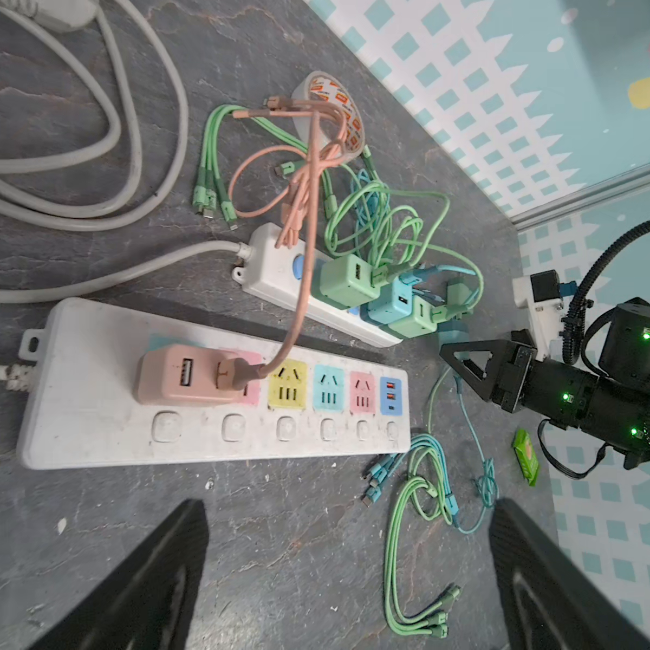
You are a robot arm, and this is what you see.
lateral move to align with the salmon plug at pixel (179, 374): 8cm left
gripper advance needed to reach the salmon plug at pixel (179, 374): 8cm
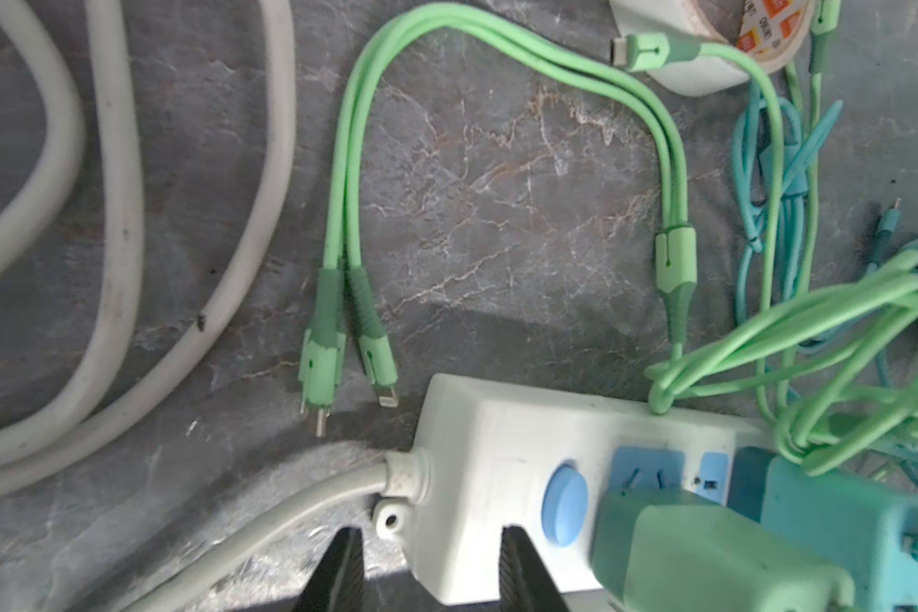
lateral move to align with the short white power strip at pixel (494, 438): 2cm right
gripper advance needed to reach the short white power strip at pixel (494, 438): 3cm
